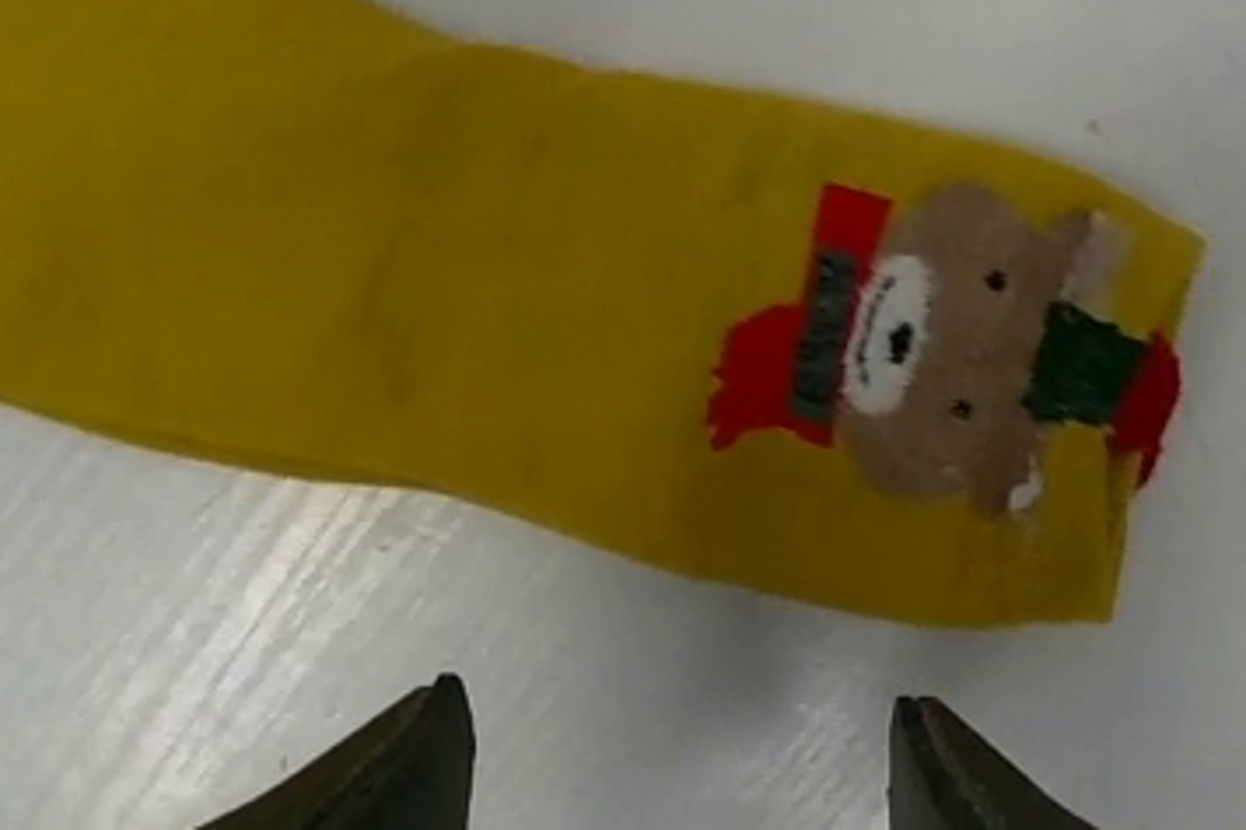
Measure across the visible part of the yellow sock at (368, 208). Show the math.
True size ≈ 7.8 cm
Edge pixels: (294, 475), (420, 27)
Size in pixels = sqrt((420 - 294)^2 + (475 - 27)^2) = 465 px
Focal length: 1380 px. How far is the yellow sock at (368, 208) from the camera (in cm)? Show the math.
Depth = focal length * true size / size in pixels = 1380 * 7.8 / 465 = 23.1 cm
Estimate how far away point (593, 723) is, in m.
0.248
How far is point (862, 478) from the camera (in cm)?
23.5
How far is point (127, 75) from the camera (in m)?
0.226
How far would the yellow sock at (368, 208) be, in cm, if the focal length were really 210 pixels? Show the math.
Depth = focal length * true size / size in pixels = 210 * 7.8 / 465 = 3.5 cm
